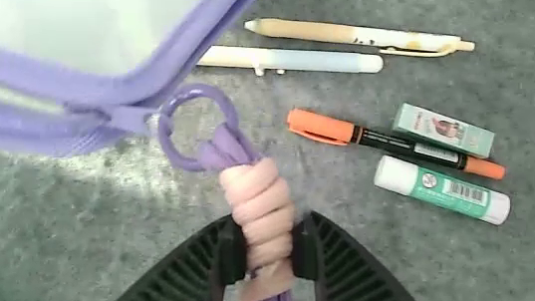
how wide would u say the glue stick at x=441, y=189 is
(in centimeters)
approx. 1.9 centimeters
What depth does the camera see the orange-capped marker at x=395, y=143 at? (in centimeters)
approx. 27.6 centimeters
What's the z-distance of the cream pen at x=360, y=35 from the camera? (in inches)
approx. 11.1 inches
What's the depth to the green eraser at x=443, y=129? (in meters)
approx. 0.270 meters
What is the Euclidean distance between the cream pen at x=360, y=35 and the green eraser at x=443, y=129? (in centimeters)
approx. 7.8 centimeters
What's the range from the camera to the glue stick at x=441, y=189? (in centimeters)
approx. 26.8 centimeters
